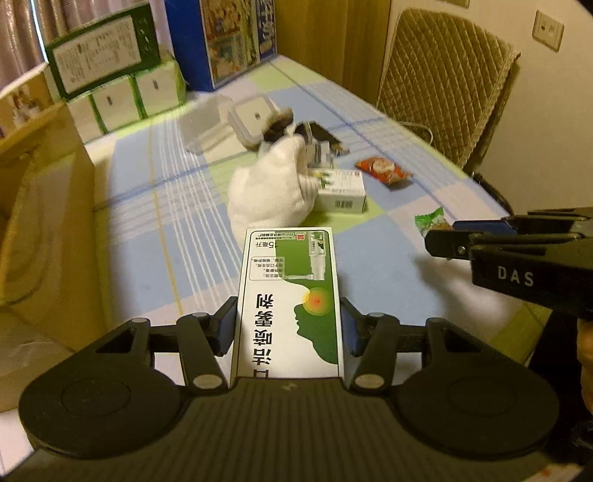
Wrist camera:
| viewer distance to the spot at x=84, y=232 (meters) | 0.24 |
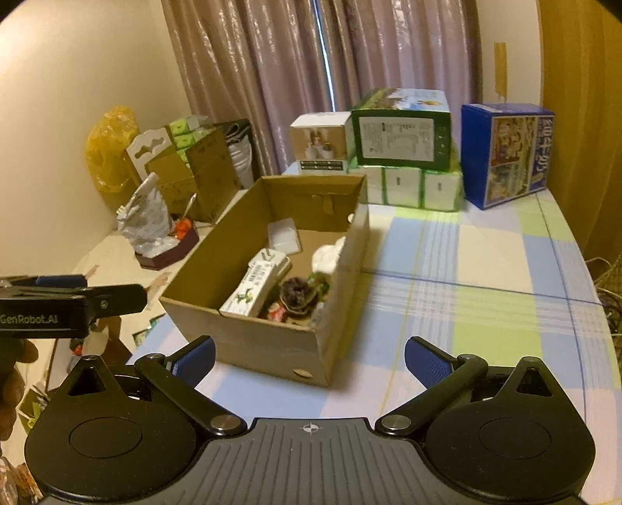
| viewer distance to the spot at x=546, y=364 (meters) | 0.30 |
